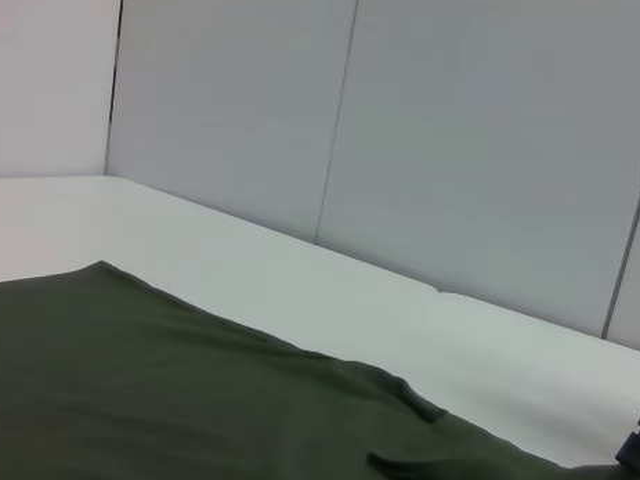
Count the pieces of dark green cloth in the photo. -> One piece
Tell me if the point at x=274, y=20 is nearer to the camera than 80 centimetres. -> nope
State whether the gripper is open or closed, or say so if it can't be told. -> It can't be told whether the gripper is open or closed, because too little of it is in view.
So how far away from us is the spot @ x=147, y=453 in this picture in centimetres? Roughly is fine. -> 50 centimetres
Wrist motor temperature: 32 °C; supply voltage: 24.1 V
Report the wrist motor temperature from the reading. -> The wrist motor temperature is 32 °C.
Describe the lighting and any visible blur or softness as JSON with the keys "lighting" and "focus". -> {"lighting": "even and diffuse", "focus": "slightly soft"}
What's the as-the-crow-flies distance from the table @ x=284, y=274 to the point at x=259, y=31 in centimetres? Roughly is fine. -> 37 centimetres
